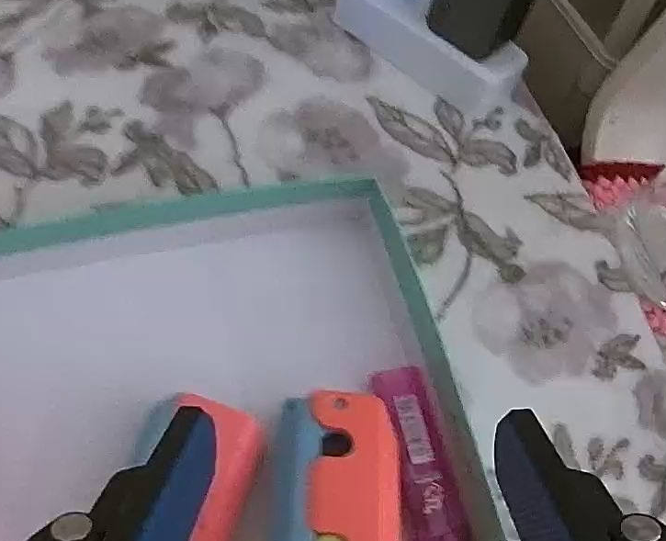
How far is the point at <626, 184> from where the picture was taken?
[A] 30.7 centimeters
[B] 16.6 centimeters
A
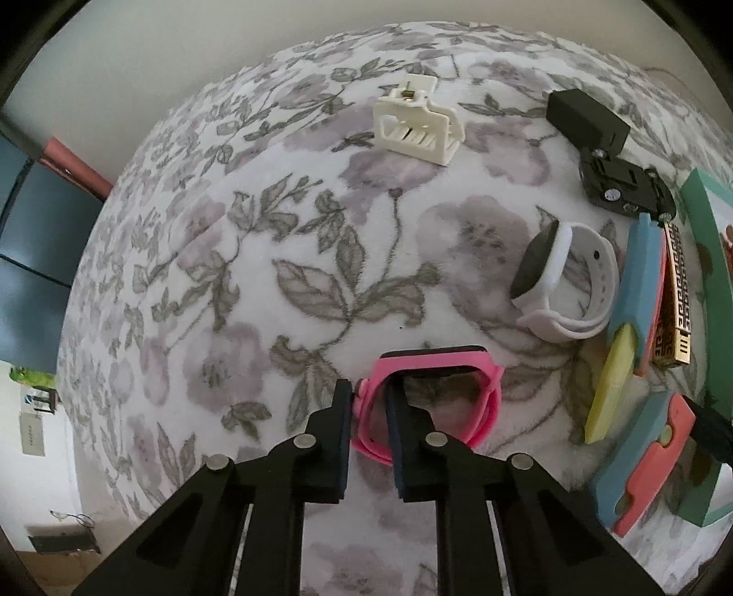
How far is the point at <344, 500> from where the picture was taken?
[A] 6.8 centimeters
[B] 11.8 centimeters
B
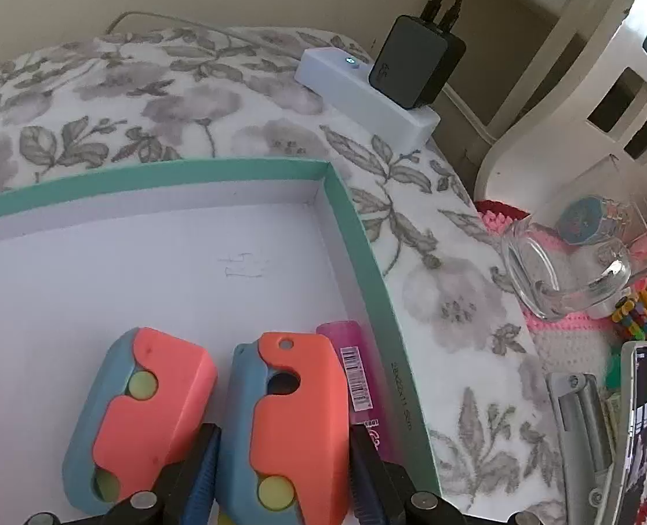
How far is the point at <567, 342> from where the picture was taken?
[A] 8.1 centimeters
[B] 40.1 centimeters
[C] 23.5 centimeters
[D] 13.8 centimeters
C
